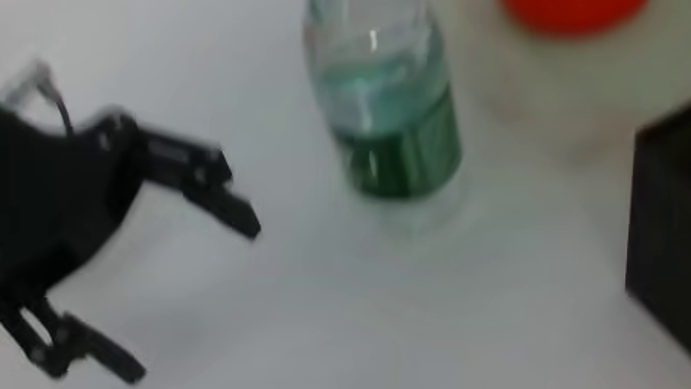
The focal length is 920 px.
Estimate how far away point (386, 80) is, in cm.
38.0
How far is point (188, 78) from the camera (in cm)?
57.2
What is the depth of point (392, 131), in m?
0.400
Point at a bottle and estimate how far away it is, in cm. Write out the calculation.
Position in the image: (376, 49)
Edge pixels: (307, 57), (440, 34)
Size in the image = √((440 − 307)² + (57 − 34)²) = 135 px
True size ≈ 5.6 cm
Distance from the camera = focal length × true size ÷ size in the image = 920 × 5.6 ÷ 135 = 38.2 cm
